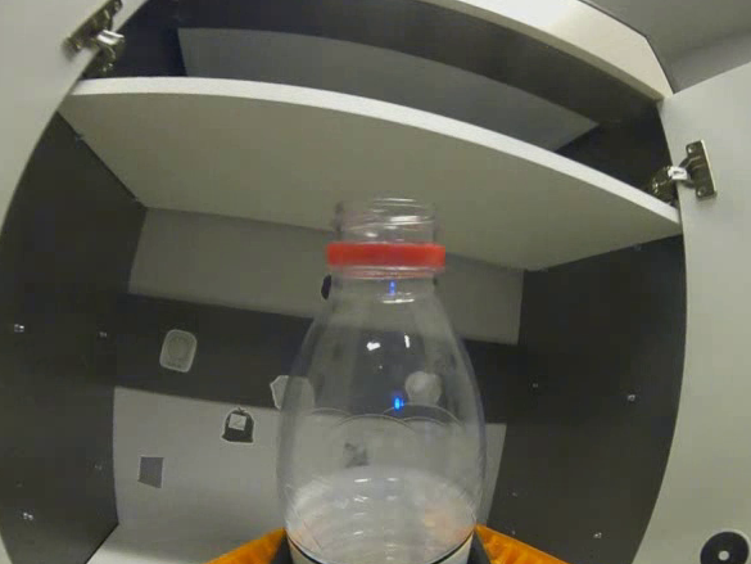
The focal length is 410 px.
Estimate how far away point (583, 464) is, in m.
0.36
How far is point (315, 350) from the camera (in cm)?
9.6
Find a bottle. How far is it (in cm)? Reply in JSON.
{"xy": [384, 465], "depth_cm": 8.7}
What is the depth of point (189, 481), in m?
0.41
